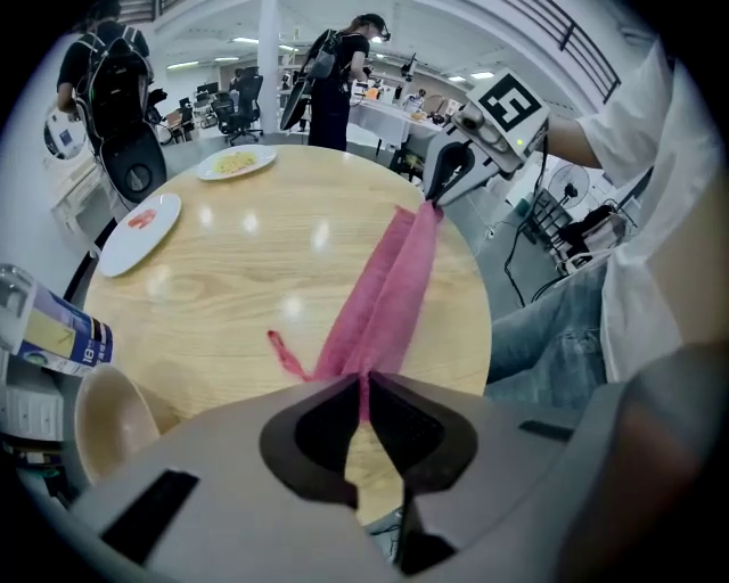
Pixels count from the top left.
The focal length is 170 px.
Is it more than 1000 millimeters from the camera to the surface at (357, 148)?
Answer: Yes.
please estimate depth for the surface at (253, 263)
Give it in millimetres.
Answer: Around 155 millimeters.
Which is the far one, the surface at (409, 202) or the surface at (377, 350)?
Answer: The surface at (409, 202).
Which is farther away in this picture, the surface at (314, 210) or the surface at (313, 293)?
Answer: Probably the surface at (314, 210).
